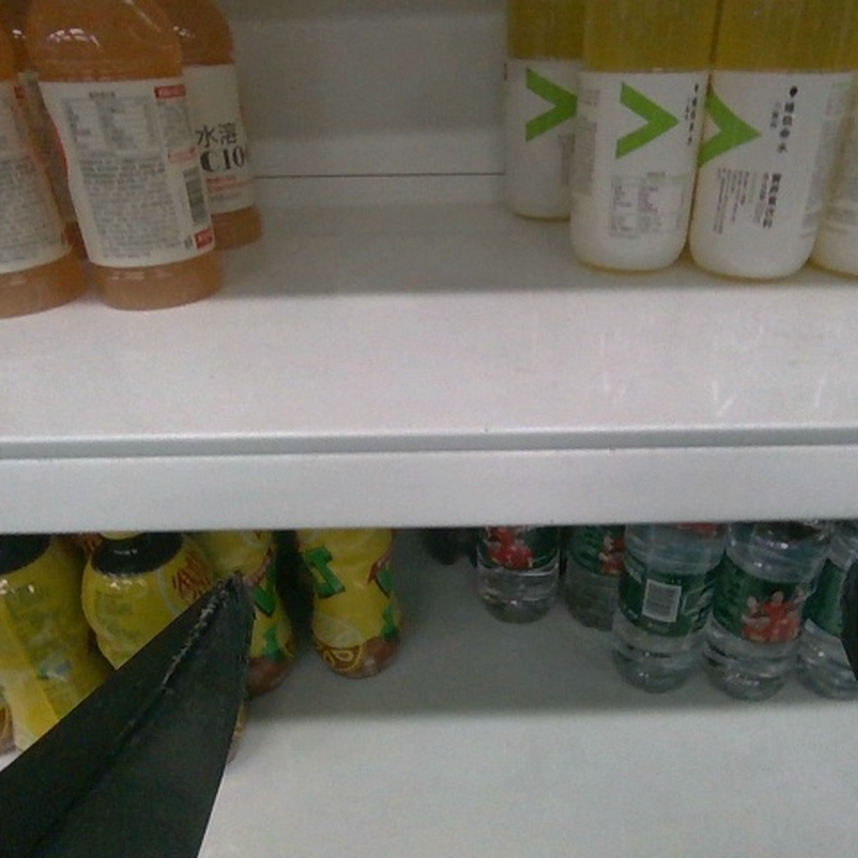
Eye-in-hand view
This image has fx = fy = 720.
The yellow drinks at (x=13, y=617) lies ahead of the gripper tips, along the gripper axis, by 21.2cm.
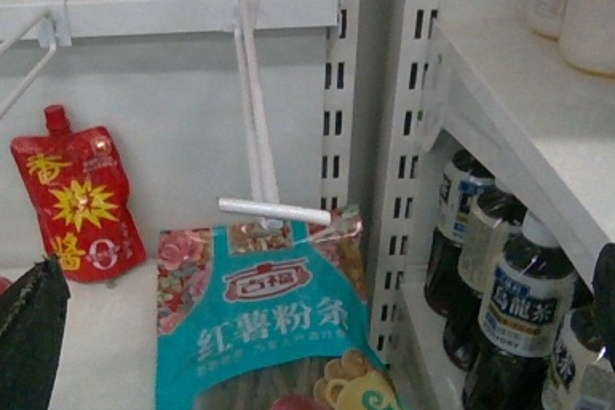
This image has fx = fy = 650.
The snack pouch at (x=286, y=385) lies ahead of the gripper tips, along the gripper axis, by 23.4cm.
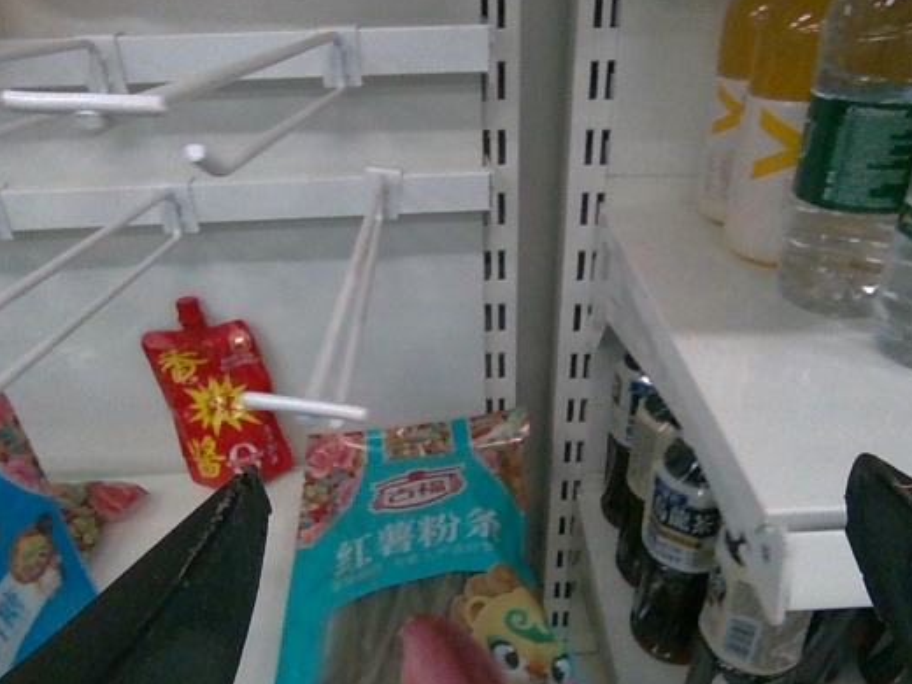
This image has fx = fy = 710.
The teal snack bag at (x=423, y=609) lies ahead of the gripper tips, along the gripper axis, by 23.4cm.
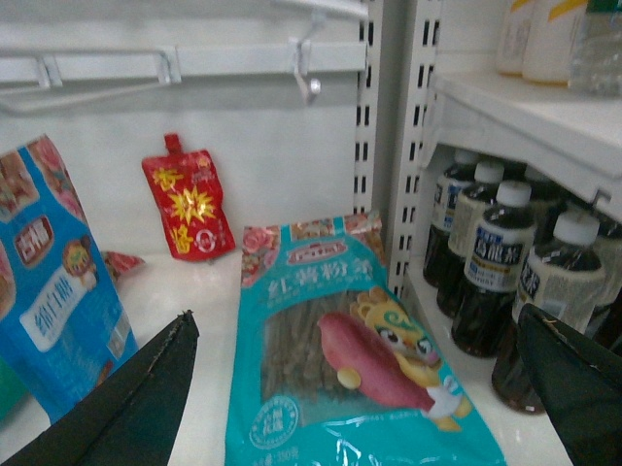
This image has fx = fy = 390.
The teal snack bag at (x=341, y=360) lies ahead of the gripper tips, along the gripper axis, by 16.4cm.
